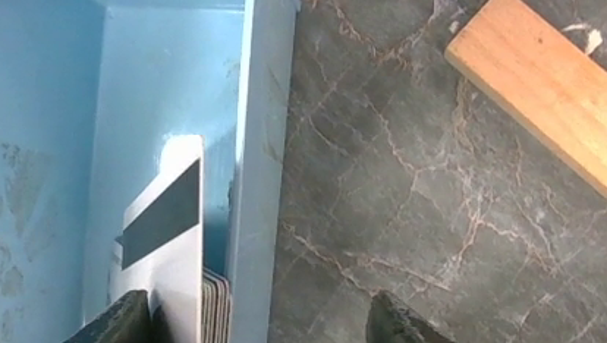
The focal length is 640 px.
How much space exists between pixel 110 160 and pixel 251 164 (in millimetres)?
79

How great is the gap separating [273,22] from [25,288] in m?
0.104

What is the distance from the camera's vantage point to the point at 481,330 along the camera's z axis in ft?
0.675

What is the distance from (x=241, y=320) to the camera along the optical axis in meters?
0.160

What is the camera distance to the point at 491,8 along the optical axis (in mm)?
197

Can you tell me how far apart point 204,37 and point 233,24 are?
1.1 centimetres

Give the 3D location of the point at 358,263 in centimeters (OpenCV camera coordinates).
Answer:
(1.8, 3.1, 21.3)

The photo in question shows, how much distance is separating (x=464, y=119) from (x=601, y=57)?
45 mm

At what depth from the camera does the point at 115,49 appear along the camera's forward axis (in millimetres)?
222

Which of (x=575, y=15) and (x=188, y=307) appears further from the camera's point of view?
(x=575, y=15)

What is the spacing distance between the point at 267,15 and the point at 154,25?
7.0 centimetres

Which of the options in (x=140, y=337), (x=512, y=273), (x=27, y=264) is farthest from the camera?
(x=512, y=273)

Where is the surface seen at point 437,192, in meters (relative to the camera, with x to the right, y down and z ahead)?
(0.043, 0.007, 0.210)

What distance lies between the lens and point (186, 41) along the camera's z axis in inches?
8.68

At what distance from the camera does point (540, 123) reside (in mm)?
193

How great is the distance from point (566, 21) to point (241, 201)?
12.4 cm

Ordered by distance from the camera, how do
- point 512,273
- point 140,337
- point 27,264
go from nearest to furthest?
1. point 140,337
2. point 27,264
3. point 512,273

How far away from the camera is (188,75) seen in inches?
8.63

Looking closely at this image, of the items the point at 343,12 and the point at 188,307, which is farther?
the point at 343,12

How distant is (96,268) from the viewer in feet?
0.701

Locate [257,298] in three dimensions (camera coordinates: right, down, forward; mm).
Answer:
(-14, 38, 184)

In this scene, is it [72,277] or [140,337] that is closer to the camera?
[140,337]

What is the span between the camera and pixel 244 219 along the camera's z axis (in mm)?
158
